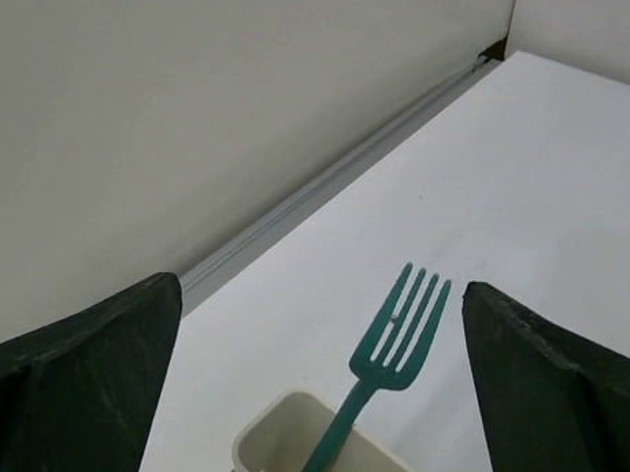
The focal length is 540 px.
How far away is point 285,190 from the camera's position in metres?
0.604

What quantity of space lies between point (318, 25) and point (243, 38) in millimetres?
93

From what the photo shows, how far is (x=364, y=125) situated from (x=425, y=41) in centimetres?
13.2

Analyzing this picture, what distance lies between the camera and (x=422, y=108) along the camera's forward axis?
71.7 centimetres

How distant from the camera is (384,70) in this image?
62.9 cm

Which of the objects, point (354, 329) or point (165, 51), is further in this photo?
point (354, 329)

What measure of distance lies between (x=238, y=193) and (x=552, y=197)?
33.2 cm

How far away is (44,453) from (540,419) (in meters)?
0.083

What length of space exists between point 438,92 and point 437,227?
0.923 feet

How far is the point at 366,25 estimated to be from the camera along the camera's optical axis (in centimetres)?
56.3

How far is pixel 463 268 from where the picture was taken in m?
0.503

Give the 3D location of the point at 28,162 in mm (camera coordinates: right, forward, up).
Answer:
(-192, 367, 50)

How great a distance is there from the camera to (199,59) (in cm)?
42.9

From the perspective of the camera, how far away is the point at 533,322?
0.350 feet

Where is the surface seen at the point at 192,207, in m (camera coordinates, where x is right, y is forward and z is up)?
(-0.114, 0.507, 0.027)

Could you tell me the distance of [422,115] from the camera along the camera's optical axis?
2.305ft

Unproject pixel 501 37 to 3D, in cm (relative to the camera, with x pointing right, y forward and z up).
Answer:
(29.0, 81.5, 30.8)

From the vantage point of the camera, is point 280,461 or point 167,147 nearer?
point 280,461

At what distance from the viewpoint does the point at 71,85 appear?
36.3 centimetres

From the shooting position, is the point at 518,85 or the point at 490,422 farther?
the point at 518,85

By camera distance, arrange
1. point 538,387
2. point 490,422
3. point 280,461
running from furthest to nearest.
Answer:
point 280,461, point 490,422, point 538,387

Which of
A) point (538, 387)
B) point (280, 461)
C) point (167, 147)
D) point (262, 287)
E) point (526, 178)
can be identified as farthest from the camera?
point (526, 178)

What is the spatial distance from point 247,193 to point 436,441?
300mm
